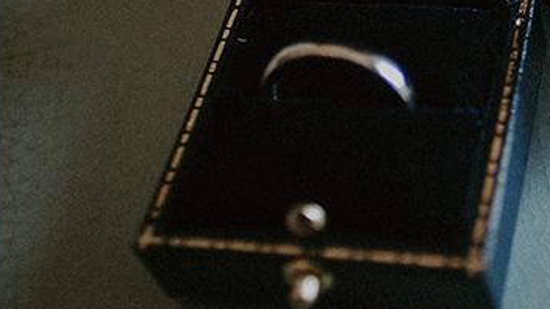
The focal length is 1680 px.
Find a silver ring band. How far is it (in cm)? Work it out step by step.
Position in the image: (341, 55)
Edges: (271, 56), (407, 75)
Span in pixels = √((407 - 271)² + (75 - 56)²) = 137 px
True span ≈ 2.0 cm
Distance from the camera = focal length × true span / span in pixels = 1680 × 2.0 / 137 = 24.5 cm
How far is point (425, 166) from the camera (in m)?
0.235
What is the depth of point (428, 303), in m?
0.231
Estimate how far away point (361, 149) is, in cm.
23.8
